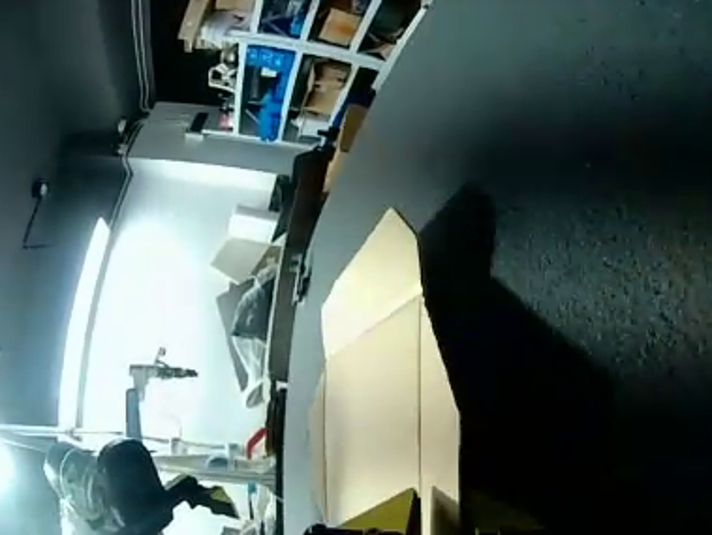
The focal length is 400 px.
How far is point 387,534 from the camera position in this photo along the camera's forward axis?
7.4 cm

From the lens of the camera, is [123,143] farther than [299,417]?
Yes

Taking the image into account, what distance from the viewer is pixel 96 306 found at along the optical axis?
119.97 inches

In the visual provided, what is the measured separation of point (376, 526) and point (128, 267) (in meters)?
3.814

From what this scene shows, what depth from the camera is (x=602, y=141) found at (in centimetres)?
8.4

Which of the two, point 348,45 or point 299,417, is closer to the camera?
point 299,417

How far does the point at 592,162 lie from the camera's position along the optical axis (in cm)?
8.6

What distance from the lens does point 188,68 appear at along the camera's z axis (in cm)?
327.0

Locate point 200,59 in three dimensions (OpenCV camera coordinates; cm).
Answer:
(-154.3, -200.4, 317.3)

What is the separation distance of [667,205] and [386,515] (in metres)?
0.100

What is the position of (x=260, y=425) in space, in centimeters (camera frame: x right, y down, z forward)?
(-80.8, 121.5, 293.0)

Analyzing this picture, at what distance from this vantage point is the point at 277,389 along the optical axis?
1428 millimetres

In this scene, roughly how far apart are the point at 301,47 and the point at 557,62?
2830 millimetres

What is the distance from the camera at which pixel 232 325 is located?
311.7 centimetres

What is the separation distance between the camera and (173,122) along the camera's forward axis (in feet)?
11.530

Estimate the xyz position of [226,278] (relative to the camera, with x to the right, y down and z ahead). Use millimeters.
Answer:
(-1146, 64, 3365)

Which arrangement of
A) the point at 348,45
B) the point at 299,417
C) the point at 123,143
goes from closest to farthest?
the point at 299,417 → the point at 348,45 → the point at 123,143

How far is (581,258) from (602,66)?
0.059 metres

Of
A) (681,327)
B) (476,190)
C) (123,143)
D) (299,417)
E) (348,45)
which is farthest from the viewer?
(123,143)

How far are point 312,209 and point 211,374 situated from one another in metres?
1.708

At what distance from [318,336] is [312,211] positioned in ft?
5.916

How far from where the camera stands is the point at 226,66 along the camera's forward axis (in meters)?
2.772
